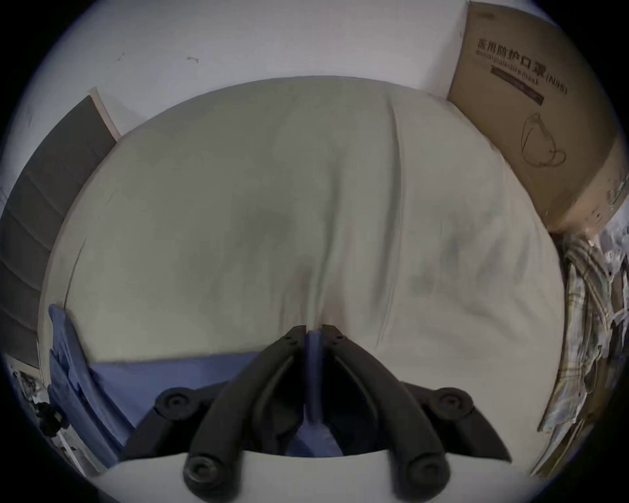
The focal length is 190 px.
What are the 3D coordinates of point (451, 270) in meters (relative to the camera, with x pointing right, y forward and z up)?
(0.124, 0.139, -0.016)

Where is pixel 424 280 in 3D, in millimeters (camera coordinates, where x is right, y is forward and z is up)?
(91, 136, -23)

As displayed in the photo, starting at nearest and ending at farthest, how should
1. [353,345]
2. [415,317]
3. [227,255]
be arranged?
[353,345] < [415,317] < [227,255]

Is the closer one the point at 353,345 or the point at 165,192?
the point at 353,345

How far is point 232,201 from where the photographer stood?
17.5 centimetres

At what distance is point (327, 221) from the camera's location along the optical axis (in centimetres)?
16.1

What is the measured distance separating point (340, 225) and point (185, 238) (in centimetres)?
15.1

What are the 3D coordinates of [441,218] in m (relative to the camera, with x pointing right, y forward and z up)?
(0.132, 0.163, 0.035)

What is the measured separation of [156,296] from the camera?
5.15 inches

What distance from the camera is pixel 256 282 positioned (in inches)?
5.43

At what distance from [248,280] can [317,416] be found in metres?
0.107

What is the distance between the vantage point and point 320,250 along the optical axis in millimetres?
149

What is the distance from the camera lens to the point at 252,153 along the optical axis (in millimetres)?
211

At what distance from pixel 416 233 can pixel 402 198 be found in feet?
0.138

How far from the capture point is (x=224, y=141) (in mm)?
232

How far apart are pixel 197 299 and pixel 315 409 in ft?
0.396

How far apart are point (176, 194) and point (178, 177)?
0.124ft

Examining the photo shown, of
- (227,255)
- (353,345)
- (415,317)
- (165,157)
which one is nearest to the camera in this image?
(353,345)

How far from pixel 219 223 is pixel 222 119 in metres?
0.275

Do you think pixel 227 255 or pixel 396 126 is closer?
pixel 227 255

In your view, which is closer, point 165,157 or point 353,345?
point 353,345

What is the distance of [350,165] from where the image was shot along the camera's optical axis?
19.4cm

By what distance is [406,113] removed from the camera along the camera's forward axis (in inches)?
11.07
